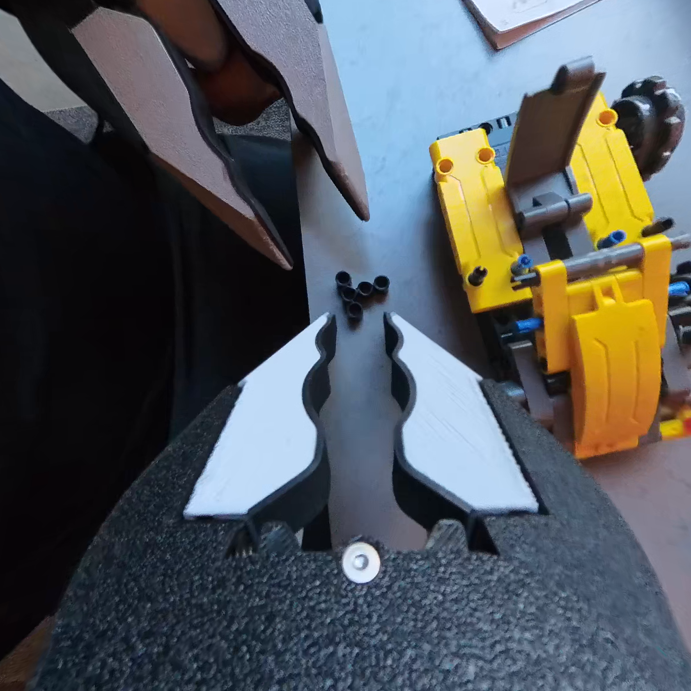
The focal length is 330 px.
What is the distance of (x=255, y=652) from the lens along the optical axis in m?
0.04

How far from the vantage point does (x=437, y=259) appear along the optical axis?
16.0 centimetres

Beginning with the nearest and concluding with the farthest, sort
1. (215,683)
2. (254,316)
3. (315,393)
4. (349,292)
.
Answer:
(215,683)
(315,393)
(349,292)
(254,316)

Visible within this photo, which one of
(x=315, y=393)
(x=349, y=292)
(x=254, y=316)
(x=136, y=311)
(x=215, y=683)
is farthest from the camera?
(x=254, y=316)

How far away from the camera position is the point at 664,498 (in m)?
0.14

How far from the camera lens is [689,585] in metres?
0.13

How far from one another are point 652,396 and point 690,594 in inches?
4.03

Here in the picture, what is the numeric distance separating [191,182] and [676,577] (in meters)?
0.26

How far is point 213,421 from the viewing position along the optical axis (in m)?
0.08

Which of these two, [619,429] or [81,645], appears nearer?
[81,645]

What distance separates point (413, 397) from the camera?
0.09m

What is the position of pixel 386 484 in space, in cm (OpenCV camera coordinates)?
(1.9, 6.3, 14.8)

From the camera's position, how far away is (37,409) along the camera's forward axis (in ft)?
0.58

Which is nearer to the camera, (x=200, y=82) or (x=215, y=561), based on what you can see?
(x=215, y=561)

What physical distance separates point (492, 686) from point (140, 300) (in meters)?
0.26

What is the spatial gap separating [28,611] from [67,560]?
0.200 ft

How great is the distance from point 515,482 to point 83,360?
227mm

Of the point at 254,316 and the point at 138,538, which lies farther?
the point at 254,316

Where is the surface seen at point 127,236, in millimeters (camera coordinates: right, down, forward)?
(-144, -72, 230)

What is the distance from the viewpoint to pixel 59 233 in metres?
0.19

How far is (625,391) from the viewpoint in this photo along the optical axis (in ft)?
0.34

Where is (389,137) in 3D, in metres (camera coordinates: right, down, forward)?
(0.023, -0.107, 0.171)

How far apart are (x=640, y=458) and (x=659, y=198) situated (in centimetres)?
12.6
